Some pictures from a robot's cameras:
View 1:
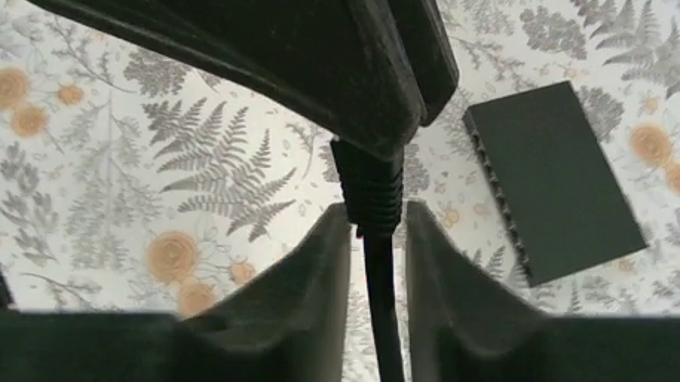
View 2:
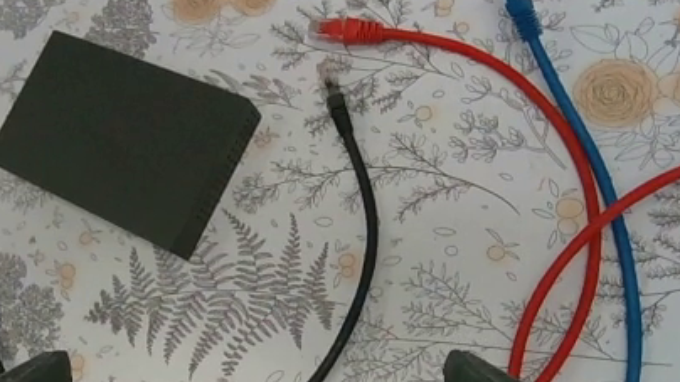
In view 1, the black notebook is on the right.
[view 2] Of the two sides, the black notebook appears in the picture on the left.
